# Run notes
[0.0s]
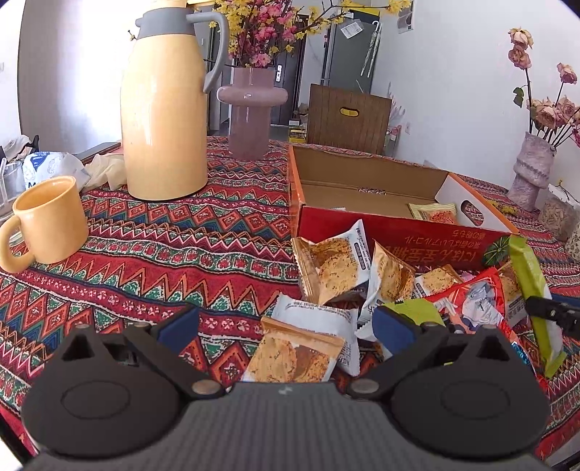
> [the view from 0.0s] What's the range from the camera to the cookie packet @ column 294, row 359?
16.9 cm
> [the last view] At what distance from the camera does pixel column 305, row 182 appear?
46.6 cm
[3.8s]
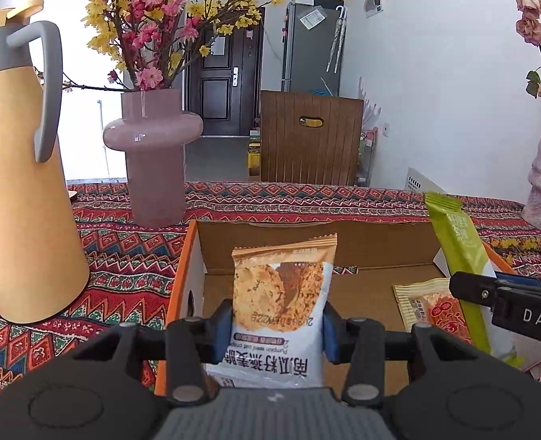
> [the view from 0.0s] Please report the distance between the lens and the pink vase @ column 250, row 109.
50.2 cm
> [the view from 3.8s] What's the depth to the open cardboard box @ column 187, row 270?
23.4 cm
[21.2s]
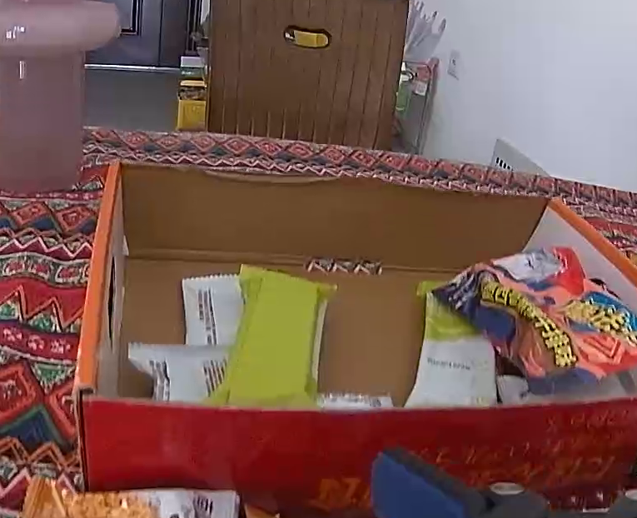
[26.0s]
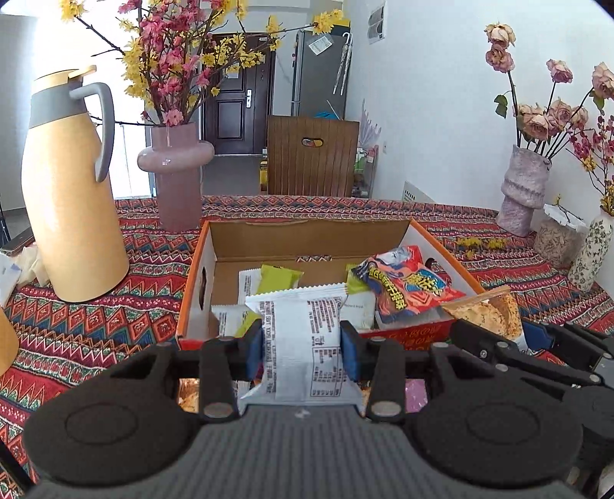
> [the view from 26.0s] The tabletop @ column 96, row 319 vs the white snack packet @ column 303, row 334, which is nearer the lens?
the white snack packet
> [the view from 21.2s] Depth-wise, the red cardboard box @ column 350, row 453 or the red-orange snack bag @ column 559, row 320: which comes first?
the red cardboard box
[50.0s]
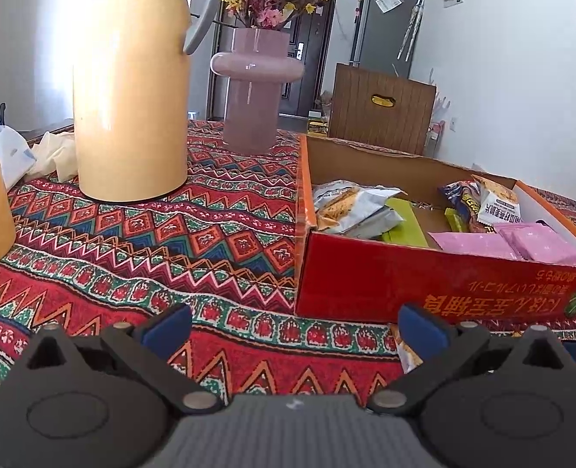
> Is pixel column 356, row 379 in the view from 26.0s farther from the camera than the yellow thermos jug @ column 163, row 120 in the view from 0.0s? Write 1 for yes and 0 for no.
0
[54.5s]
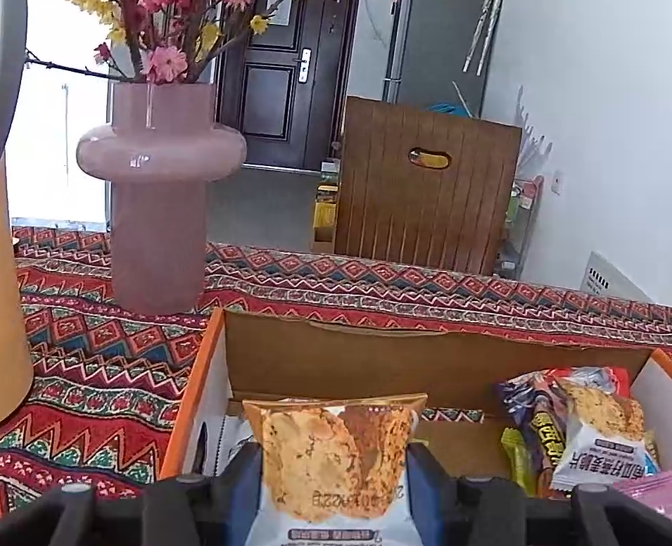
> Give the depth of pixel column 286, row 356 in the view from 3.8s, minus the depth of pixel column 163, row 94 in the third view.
-370.0 cm
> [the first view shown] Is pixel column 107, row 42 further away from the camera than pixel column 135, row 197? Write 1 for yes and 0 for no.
1
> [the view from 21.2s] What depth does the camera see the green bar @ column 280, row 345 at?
27.5 cm
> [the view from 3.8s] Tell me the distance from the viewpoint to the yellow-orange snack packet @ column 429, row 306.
28.1 cm
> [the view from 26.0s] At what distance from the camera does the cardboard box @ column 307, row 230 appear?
42.7 cm
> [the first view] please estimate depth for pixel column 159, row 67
27.3 cm
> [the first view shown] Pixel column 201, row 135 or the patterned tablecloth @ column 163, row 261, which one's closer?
the patterned tablecloth @ column 163, row 261
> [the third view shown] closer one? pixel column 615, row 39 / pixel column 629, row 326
pixel column 629, row 326
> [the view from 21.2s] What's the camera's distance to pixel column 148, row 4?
430.9 cm
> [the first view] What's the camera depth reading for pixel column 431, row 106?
142.9 cm
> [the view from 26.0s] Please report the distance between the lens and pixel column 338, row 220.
42.6 cm
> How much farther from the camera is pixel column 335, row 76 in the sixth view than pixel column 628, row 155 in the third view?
331.0 cm
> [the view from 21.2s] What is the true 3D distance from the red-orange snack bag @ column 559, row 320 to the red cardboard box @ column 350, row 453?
14.3 cm
